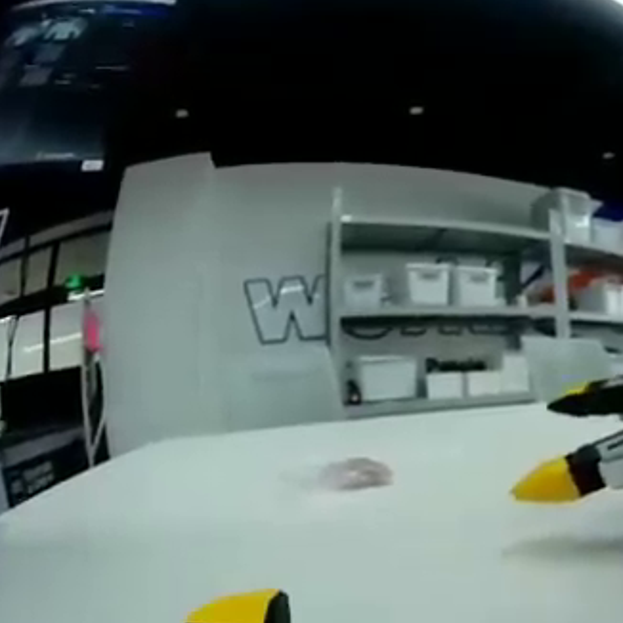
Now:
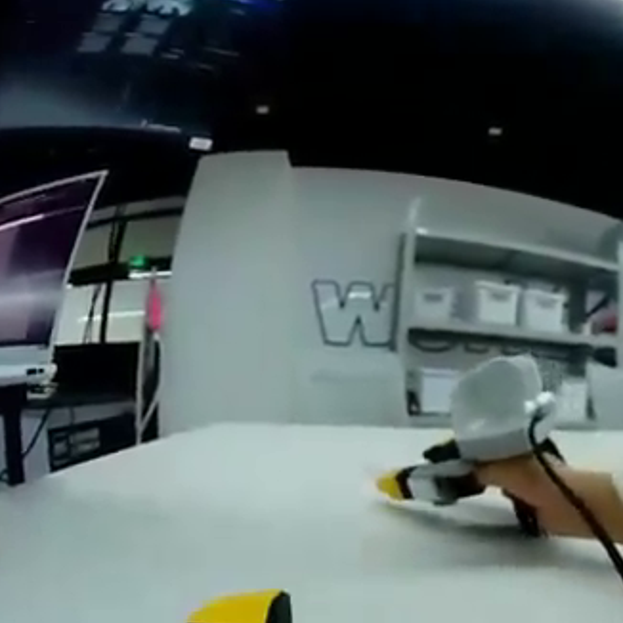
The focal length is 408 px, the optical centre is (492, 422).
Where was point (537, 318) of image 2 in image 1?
[471, 294]
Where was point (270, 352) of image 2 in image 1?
[208, 359]
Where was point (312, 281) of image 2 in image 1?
[244, 282]
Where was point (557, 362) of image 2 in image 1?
[495, 336]
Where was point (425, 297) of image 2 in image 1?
[354, 285]
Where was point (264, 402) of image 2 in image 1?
[207, 410]
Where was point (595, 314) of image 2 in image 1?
[530, 285]
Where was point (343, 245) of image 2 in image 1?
[270, 241]
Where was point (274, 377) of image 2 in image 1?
[214, 384]
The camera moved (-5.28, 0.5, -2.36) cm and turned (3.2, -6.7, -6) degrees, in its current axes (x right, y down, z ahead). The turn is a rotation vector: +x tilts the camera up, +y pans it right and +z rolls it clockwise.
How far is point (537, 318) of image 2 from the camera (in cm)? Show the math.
Match in image 1: (471, 294)
Lens distortion: small
Corrected for the turn = (471, 294) rotated by (-3.2, 6.7, 6) degrees = (531, 319)
Disparity in x = 531 − 537 = -6 px, too small to triangulate
Depth ≈ 274.5 cm
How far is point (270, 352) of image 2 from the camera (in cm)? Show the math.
Match in image 1: (208, 359)
Lens distortion: too large to triangulate
Depth ≈ 240.4 cm
